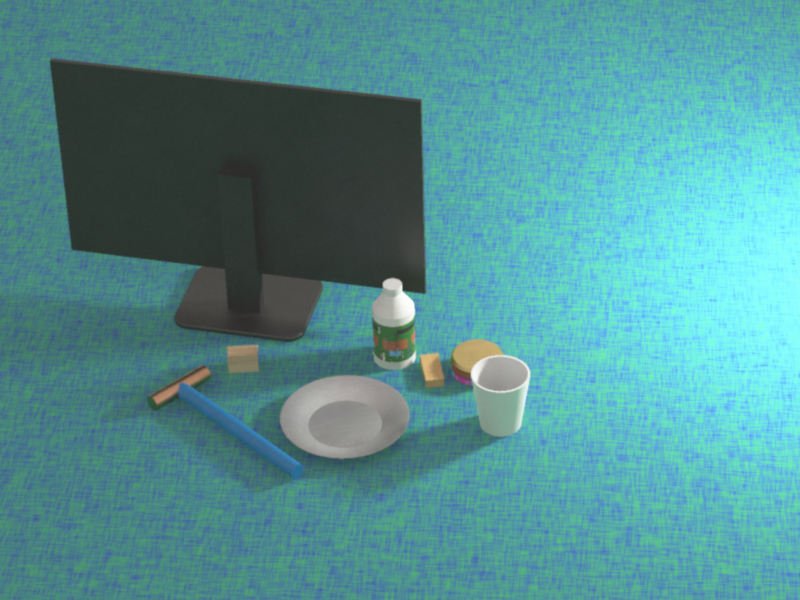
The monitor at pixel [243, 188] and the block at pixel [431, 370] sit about 1.4 ft from each other.
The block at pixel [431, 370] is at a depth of 14.9 ft.
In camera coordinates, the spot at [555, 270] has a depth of 15.7 ft.
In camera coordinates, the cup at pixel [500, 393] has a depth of 14.4 ft.
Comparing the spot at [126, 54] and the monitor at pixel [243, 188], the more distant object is the spot at [126, 54].
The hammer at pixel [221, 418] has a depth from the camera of 14.6 ft.
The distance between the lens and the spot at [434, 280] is 15.6 ft.
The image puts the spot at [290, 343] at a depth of 15.2 ft.
